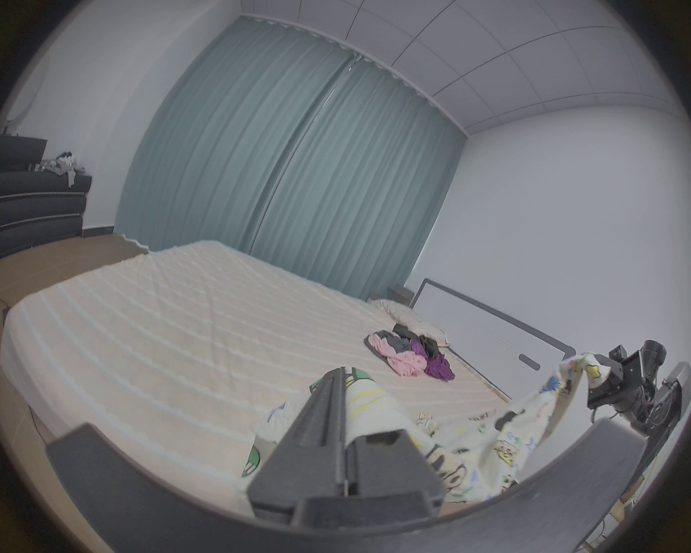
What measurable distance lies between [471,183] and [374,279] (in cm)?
155.6

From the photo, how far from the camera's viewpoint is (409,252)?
2082 millimetres

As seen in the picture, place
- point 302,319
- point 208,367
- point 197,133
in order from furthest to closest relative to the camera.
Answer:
point 197,133, point 302,319, point 208,367

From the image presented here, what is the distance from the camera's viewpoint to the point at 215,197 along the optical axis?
1.384m

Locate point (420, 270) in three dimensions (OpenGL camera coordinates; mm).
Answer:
(864, 71, -2029)

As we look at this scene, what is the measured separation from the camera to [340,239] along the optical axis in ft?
5.947

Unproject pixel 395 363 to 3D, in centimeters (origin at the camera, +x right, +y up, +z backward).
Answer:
(21.7, -36.9, -73.6)

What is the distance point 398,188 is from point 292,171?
3.605 feet

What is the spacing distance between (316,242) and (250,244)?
62.0 centimetres

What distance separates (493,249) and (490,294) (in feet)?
1.267

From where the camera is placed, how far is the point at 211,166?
4.253 ft

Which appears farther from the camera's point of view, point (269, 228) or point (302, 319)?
point (269, 228)

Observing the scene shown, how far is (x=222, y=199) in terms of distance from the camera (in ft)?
4.622

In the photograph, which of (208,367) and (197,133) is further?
(197,133)

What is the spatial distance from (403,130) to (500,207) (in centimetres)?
128.9

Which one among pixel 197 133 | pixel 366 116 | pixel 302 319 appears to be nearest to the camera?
pixel 302 319

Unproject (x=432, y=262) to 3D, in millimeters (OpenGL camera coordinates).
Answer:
(949, 152, -1890)

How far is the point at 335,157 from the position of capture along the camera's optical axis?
1586mm

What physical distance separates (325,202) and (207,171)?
1147 millimetres

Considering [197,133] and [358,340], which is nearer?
[358,340]

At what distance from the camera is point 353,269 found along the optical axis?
1.939 m

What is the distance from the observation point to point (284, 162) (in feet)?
4.854

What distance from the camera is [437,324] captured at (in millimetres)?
1507
